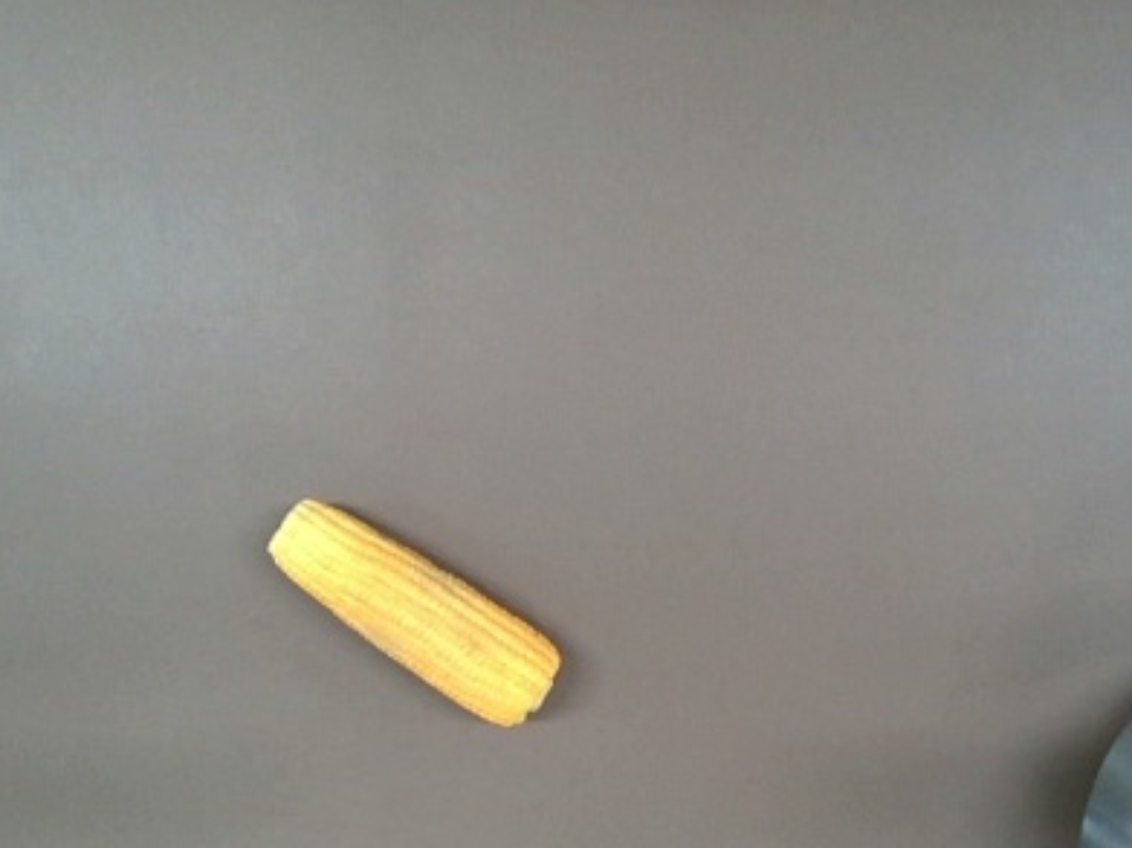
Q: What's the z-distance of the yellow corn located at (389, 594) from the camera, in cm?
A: 54.2cm.
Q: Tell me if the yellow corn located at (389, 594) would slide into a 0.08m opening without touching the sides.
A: Yes.
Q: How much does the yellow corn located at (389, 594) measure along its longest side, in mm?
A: 153mm.
